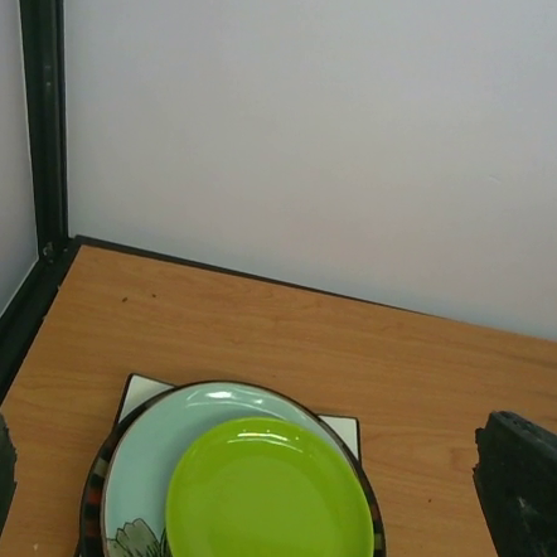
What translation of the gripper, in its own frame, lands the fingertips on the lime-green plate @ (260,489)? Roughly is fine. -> Right: 15 mm, down: 245 mm and forward: 199 mm
